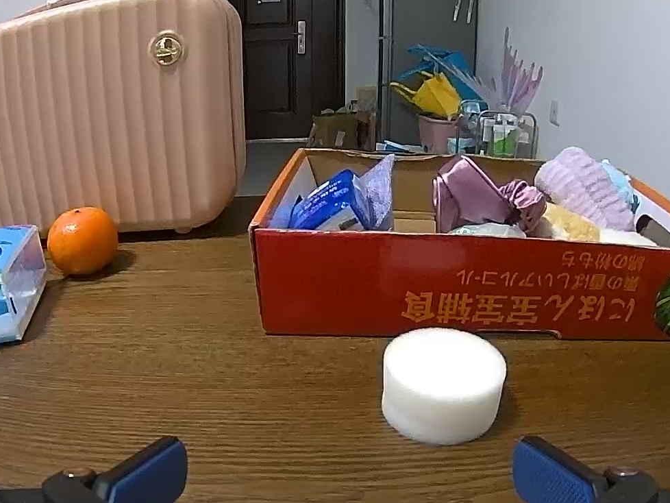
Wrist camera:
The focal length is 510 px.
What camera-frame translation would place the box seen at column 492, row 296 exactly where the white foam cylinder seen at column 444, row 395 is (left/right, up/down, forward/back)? left by 1.7 inches, down by 1.8 inches and back by 2.9 inches
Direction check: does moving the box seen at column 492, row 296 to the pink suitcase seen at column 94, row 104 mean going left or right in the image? left
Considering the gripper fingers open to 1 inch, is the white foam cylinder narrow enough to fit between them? no
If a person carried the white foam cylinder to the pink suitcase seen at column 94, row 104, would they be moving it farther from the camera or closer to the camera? farther
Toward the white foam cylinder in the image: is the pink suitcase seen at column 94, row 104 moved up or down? down
